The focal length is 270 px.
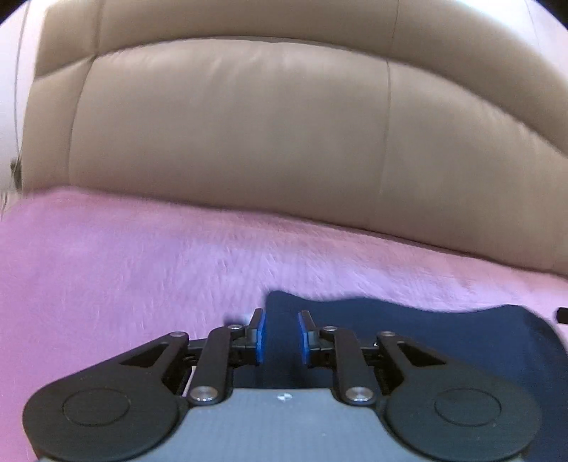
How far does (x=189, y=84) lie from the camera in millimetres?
376

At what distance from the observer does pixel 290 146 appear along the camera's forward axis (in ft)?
1.353

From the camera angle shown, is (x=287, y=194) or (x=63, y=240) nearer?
(x=63, y=240)

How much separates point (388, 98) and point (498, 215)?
13.64 inches

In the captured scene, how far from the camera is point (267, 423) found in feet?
0.161

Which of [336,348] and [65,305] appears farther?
[65,305]

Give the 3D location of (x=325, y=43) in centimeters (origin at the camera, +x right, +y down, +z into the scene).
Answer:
(7.7, -37.0, 36.4)

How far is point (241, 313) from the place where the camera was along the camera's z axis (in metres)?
0.261

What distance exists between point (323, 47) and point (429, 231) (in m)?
0.398

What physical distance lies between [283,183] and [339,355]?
0.395 metres

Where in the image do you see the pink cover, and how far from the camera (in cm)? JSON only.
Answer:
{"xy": [142, 266], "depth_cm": 29.6}

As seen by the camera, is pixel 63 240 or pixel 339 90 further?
pixel 339 90

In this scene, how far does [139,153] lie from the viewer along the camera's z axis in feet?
1.404

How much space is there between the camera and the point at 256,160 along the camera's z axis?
427 mm

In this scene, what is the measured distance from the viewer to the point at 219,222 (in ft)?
1.326

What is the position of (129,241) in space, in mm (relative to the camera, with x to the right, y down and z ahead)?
(-221, -12, 333)

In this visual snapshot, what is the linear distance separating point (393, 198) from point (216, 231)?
12.06 inches

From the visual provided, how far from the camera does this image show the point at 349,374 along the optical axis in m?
0.067
